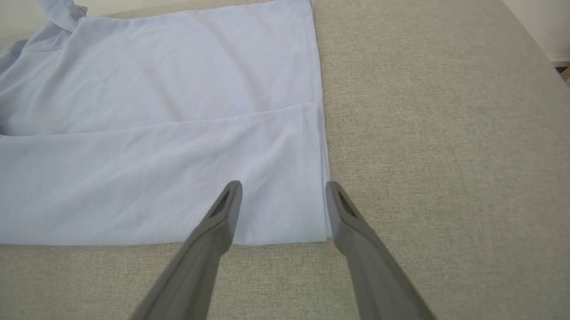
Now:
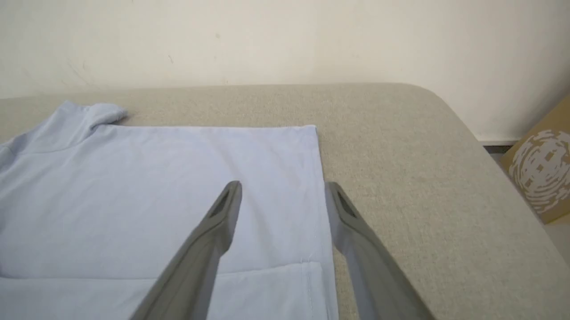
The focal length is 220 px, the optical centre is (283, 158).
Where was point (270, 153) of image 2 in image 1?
[280, 82]
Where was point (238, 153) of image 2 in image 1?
[238, 84]
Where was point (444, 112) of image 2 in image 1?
[508, 18]
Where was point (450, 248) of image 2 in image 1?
[512, 197]
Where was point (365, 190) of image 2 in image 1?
[406, 125]
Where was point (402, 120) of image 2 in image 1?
[454, 29]
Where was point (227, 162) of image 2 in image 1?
[224, 97]
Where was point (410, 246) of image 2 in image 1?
[462, 196]
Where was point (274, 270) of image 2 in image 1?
[292, 228]
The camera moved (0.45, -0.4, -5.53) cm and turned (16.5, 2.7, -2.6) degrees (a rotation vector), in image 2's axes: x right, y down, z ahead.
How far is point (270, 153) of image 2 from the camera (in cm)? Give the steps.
Same point in image 1: (280, 82)
Lens distortion: small
Corrected for the turn = (280, 82) rotated by (-16.5, -2.7, 2.6) degrees = (272, 148)
Parallax in y = 148 − 153 = -5 px, too small to triangulate
Depth ≈ 28.4 cm
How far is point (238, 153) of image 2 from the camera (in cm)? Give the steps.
Same point in image 1: (238, 84)
Lens distortion: small
Corrected for the turn = (238, 84) rotated by (-16.5, -2.7, 2.6) degrees = (232, 147)
Parallax in x = 232 − 238 = -6 px, too small to triangulate
Depth ≈ 28.4 cm
